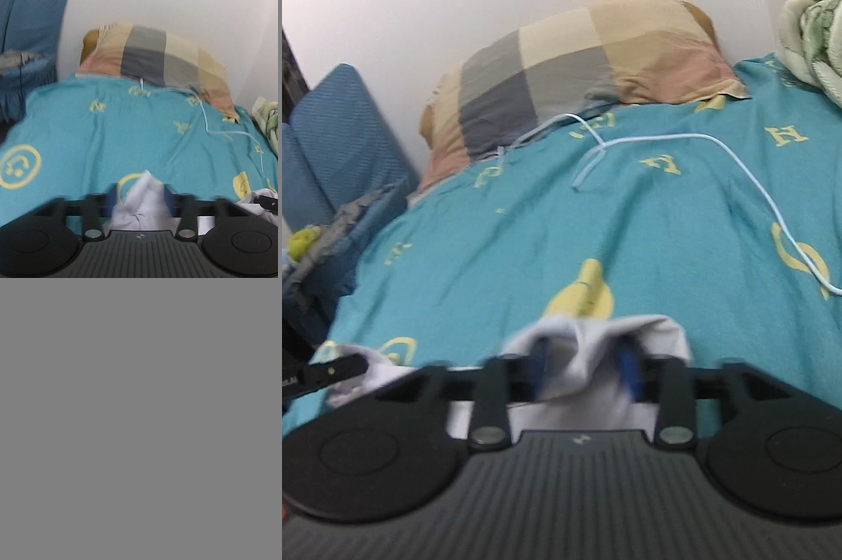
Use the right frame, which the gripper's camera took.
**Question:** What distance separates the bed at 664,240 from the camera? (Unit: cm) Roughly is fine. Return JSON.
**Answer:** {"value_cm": 24}

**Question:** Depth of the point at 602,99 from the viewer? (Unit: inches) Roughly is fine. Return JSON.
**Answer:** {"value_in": 21}

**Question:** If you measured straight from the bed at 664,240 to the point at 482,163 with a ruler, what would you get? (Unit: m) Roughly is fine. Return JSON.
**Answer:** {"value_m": 0.47}

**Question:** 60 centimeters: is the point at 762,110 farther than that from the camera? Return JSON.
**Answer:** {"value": false}

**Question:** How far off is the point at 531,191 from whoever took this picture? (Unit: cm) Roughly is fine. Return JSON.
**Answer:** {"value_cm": 38}

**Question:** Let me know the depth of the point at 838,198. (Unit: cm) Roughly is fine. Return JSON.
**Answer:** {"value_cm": 19}

